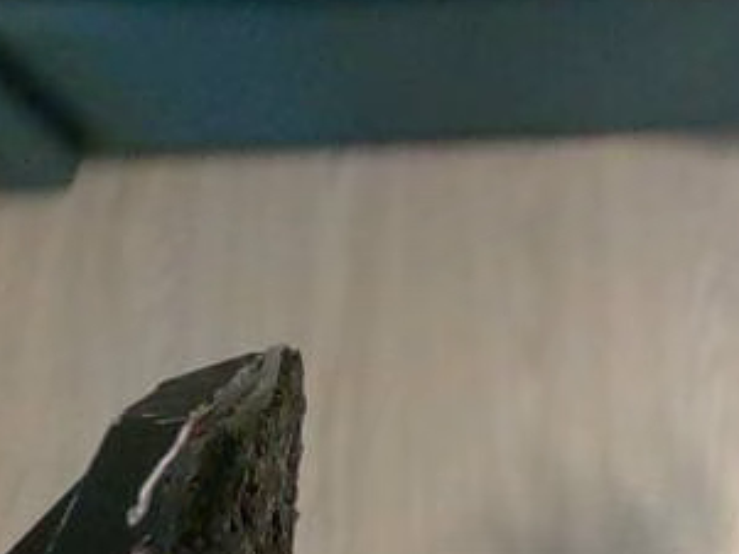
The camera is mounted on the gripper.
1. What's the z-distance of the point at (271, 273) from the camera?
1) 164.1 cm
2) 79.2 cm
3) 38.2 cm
2
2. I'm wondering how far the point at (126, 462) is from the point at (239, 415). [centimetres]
1.3 cm.
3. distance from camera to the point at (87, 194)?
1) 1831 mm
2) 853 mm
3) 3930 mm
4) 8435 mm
2
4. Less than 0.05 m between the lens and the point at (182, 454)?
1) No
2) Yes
1
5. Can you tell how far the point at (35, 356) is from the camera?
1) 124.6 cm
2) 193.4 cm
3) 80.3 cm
3
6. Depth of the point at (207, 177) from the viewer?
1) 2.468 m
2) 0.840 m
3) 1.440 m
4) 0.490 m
2
